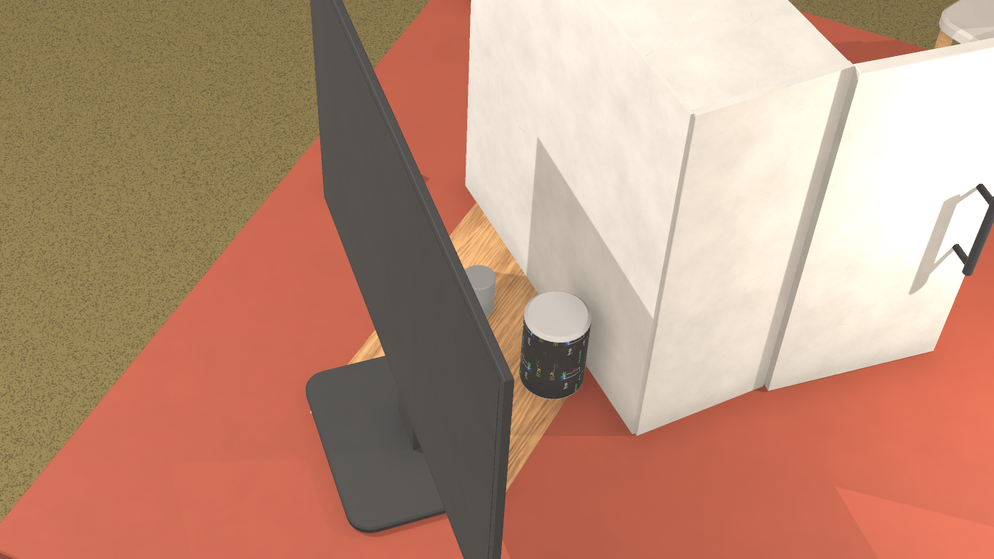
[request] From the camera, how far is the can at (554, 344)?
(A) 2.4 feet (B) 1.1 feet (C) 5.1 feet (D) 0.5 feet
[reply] (C)
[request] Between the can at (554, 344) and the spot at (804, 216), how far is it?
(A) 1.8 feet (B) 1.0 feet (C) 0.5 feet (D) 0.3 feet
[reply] (B)
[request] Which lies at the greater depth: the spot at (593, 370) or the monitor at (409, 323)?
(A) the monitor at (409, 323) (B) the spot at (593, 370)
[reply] (B)
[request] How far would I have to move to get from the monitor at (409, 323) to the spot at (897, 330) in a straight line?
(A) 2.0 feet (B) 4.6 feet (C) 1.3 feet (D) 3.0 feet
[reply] (A)
